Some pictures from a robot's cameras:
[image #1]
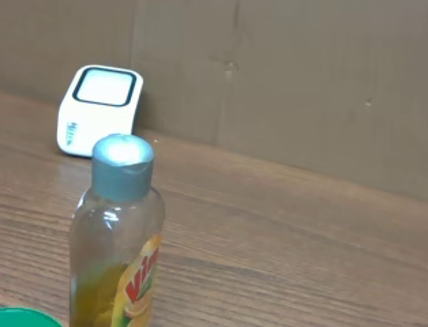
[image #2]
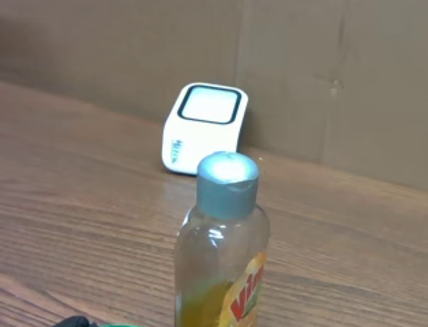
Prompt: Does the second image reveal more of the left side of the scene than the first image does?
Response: Yes.

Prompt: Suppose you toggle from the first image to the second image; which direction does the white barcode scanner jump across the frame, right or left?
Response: Right.

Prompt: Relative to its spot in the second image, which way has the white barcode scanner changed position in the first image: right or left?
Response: Left.

